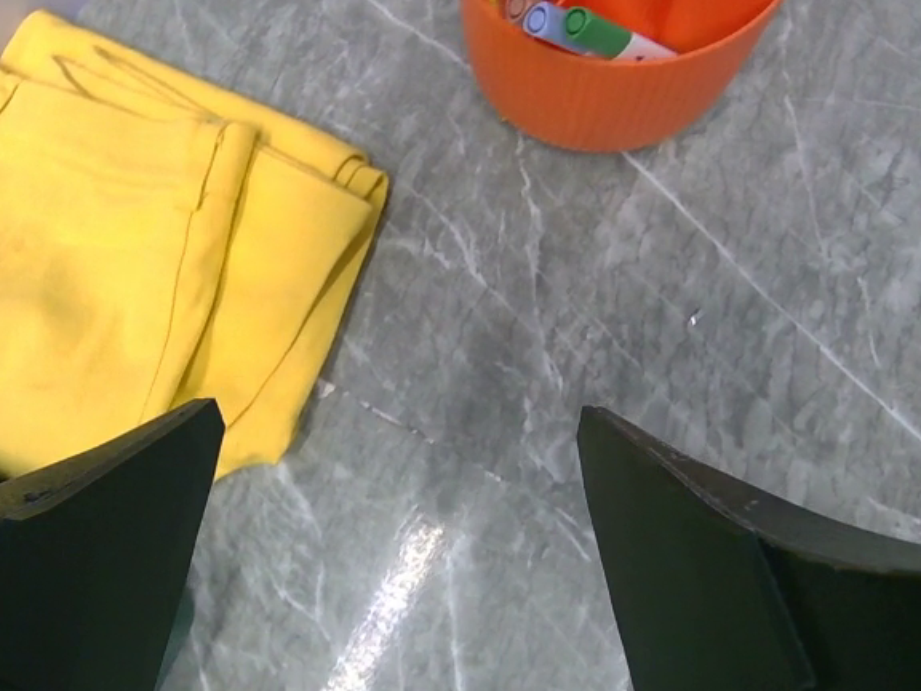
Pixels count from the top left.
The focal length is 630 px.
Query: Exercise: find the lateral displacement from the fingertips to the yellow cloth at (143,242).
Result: 15 cm to the left.
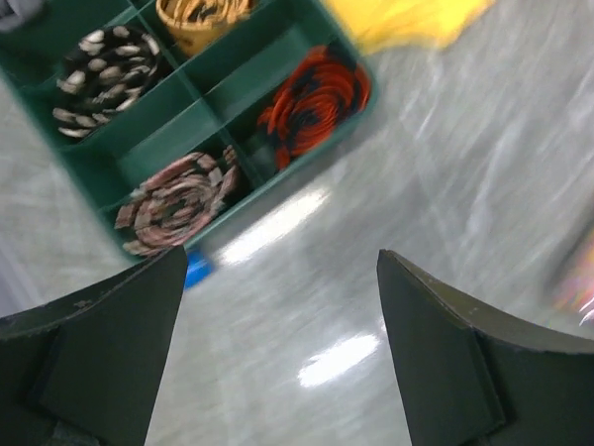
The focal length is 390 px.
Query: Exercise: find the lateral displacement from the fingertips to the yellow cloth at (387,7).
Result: 8 cm to the right.
